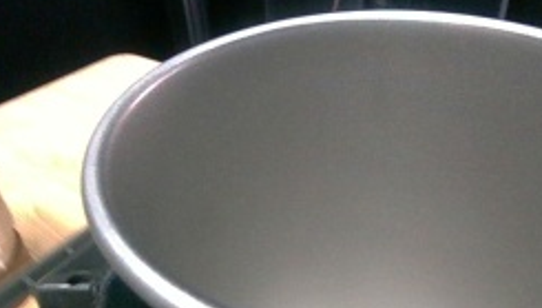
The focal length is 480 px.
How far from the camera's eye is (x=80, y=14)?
1.40 meters

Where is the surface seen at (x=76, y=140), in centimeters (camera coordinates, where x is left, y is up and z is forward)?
(18.2, 1.1, 48.5)

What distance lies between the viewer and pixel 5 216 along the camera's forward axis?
0.979 ft

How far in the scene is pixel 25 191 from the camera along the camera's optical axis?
16.57 inches

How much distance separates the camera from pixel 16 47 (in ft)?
4.24

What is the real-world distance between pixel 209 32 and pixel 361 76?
1600mm

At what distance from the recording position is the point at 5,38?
1.27 m

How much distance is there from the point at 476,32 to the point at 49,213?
1.221 ft

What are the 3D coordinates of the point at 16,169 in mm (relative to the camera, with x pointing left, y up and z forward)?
(219, -15, 449)

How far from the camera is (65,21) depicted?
1.37 m

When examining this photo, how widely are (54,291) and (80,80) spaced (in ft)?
1.86

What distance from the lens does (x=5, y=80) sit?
1.30 meters

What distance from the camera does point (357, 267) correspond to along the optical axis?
132 mm

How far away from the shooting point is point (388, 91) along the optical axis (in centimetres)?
11.3

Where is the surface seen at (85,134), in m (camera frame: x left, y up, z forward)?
(0.178, 0.018, 0.494)
